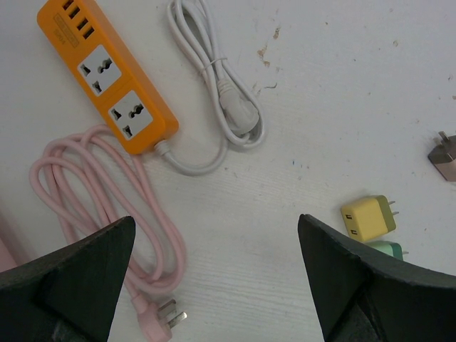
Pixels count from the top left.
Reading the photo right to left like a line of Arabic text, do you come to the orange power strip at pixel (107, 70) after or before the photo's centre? after
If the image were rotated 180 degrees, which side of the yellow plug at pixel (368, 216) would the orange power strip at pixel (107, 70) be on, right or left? right
